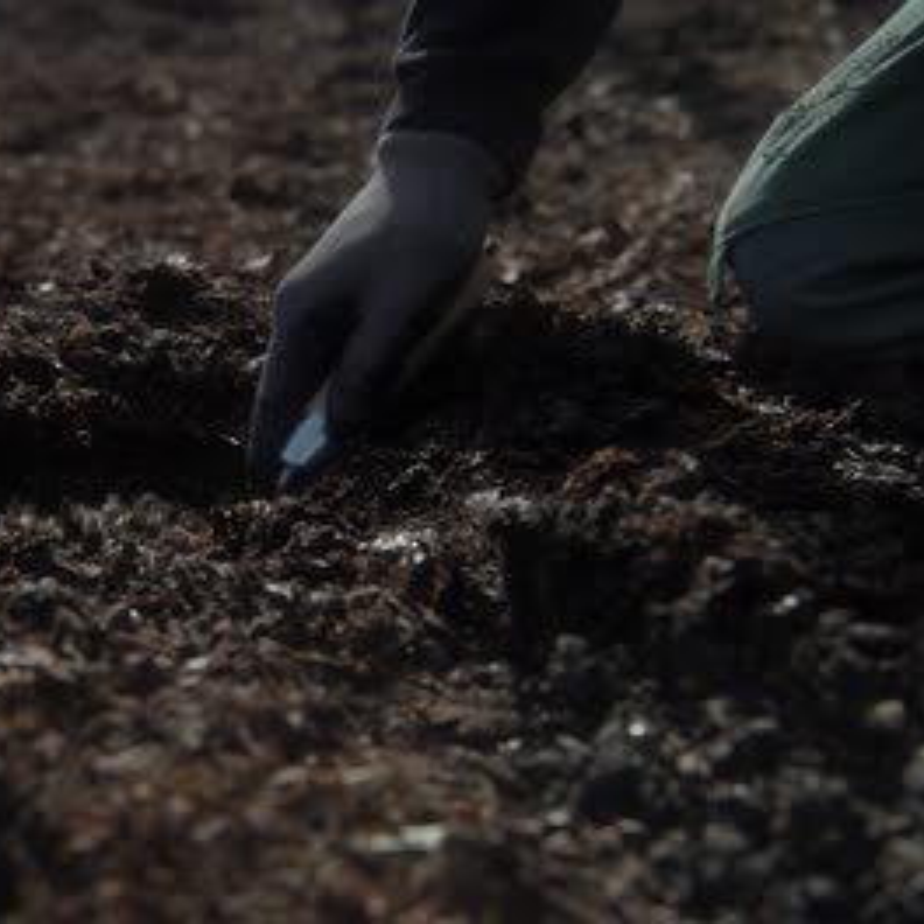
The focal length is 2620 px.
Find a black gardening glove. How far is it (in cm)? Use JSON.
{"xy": [372, 292], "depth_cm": 118.0}
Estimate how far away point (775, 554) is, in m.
1.00
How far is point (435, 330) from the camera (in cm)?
118.6
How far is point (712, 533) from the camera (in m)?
1.01
